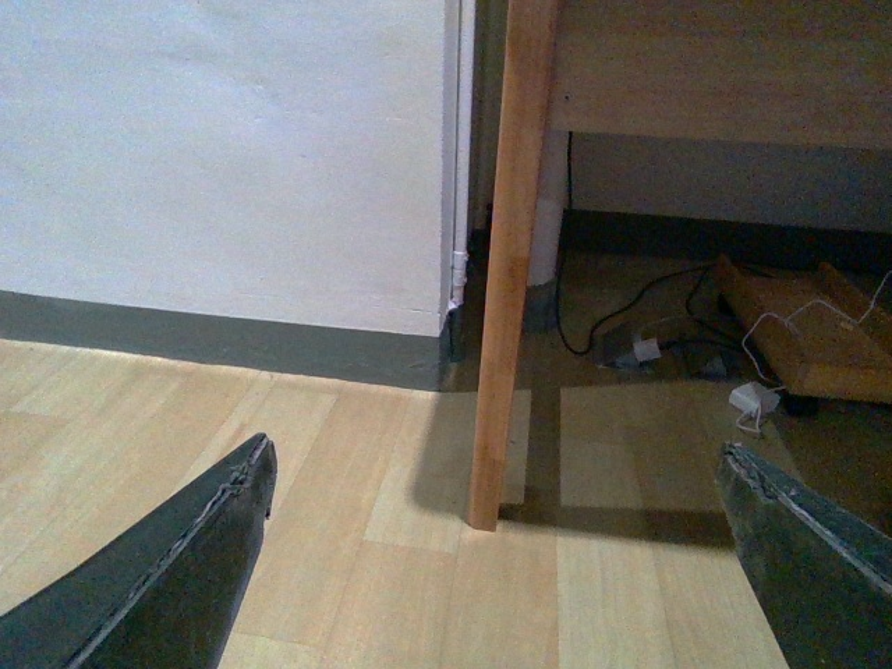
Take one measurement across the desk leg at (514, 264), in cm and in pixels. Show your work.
Actual size: about 3.7 cm
Endpoints: (488, 262), (529, 266)
Size in pixels = sqrt((529 - 488)^2 + (266 - 262)^2) = 41 px
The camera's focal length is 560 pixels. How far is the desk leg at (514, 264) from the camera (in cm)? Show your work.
Distance = focal length * actual size / size in pixels = 560 * 3.7 / 41 = 50.5 cm
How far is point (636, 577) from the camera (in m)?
0.66
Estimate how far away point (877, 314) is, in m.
0.94
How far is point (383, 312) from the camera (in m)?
0.81
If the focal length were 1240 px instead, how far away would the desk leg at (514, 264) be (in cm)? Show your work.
Distance = focal length * actual size / size in pixels = 1240 * 3.7 / 41 = 111.9 cm
